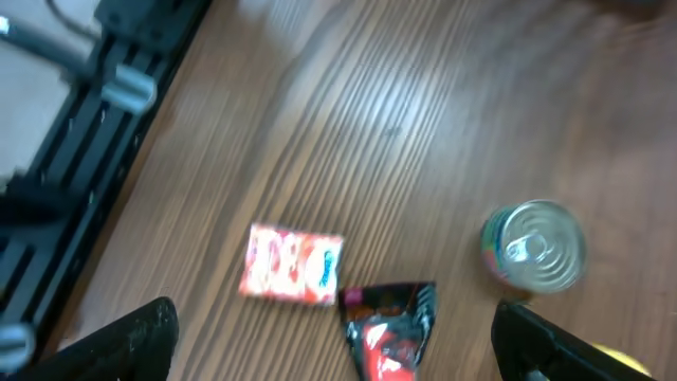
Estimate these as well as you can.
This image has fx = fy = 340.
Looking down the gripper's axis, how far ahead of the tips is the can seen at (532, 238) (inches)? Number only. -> 6.6
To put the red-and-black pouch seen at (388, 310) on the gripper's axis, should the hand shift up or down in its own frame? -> down
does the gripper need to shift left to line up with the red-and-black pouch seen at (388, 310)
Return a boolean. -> False
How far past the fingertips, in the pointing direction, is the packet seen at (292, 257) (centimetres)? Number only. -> 14.4
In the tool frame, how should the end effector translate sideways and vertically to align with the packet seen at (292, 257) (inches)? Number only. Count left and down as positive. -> [1.3, 3.3]
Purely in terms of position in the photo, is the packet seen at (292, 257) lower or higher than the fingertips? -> Higher
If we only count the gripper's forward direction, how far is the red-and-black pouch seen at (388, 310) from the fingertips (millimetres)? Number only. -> 139
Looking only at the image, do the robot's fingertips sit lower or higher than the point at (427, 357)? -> Higher
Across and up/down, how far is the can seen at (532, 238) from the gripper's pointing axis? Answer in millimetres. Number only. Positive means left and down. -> [-161, 82]
